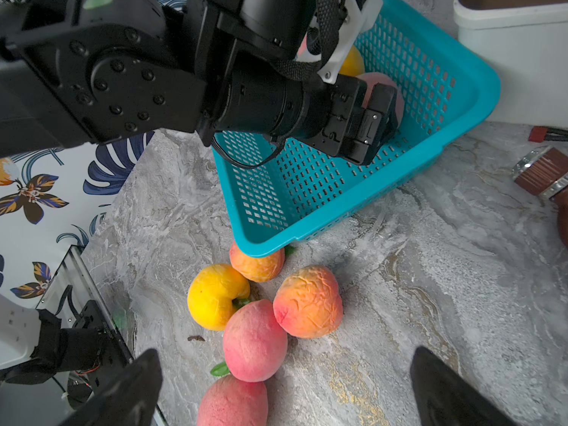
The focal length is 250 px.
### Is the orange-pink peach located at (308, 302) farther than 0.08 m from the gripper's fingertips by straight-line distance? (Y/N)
Y

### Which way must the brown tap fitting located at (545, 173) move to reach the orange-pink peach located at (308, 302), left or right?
left

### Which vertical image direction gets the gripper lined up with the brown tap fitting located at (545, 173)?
up

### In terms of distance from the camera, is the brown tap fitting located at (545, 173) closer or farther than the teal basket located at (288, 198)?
closer

